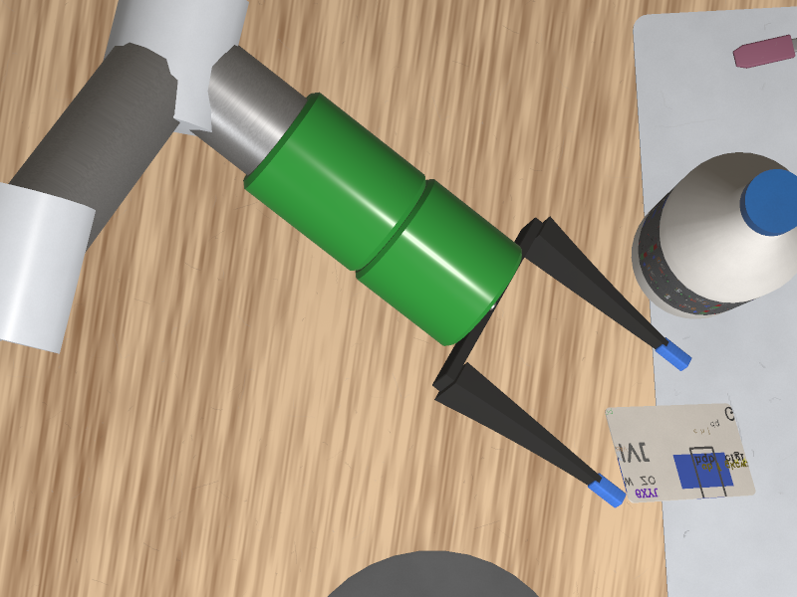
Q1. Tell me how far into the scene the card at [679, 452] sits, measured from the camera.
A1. 1.24 m

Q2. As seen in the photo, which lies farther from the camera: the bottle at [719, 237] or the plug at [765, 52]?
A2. the plug

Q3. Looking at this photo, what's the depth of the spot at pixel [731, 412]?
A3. 1.27 m

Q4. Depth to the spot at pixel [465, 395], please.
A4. 1.18 m

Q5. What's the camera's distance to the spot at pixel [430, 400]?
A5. 1.37 m

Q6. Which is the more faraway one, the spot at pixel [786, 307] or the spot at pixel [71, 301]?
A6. the spot at pixel [786, 307]

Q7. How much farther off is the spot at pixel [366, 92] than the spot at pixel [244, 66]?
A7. 0.21 m

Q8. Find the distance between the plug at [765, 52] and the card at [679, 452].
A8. 0.28 m

